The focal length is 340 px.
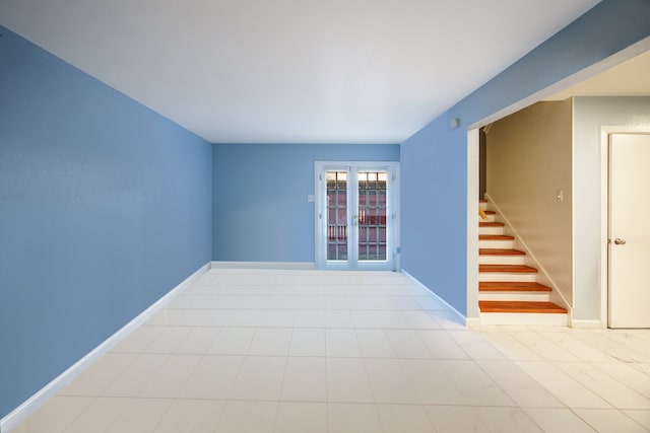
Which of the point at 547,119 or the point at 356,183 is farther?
the point at 356,183

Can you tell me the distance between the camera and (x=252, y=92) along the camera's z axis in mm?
3393

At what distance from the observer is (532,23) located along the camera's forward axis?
2.04 metres

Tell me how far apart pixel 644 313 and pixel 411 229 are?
294 centimetres

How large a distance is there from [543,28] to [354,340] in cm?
282

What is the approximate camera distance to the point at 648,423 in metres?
2.10

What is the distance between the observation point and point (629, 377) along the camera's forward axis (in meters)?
2.63

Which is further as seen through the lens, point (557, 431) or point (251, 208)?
point (251, 208)

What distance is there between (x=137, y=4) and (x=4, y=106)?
3.38 ft

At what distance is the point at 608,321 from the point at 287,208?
15.9ft

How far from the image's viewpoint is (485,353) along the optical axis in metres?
3.02

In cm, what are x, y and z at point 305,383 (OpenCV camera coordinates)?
(-14, 122, 250)

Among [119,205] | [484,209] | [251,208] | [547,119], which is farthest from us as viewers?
[251,208]

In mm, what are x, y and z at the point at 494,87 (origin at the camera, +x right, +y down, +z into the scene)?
(1466, -1118, 2982)

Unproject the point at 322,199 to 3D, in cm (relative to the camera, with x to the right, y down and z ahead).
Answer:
(-5, -33, 655)

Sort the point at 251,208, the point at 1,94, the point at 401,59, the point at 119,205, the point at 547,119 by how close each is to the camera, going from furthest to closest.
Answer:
1. the point at 251,208
2. the point at 547,119
3. the point at 119,205
4. the point at 401,59
5. the point at 1,94

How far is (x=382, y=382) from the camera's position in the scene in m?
2.52

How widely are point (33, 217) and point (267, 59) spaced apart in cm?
192

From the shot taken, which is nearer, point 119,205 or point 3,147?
point 3,147

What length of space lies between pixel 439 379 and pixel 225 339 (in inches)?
76.5

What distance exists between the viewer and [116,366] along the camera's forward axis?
2.75m

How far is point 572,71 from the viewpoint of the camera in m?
2.04

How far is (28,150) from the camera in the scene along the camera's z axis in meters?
2.21
